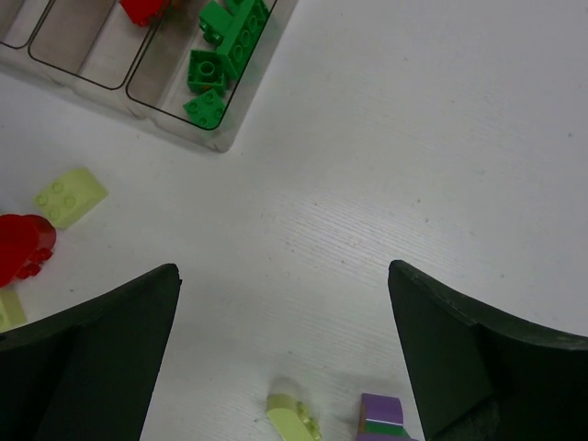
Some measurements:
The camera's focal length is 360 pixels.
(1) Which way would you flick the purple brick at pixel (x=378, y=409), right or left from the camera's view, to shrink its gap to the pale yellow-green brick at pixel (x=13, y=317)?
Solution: Left.
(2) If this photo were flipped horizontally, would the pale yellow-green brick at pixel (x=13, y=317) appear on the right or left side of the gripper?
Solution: Right.
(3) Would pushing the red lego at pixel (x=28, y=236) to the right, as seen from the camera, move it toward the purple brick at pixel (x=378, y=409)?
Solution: Yes.
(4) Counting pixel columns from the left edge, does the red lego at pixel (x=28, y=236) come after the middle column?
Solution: No.
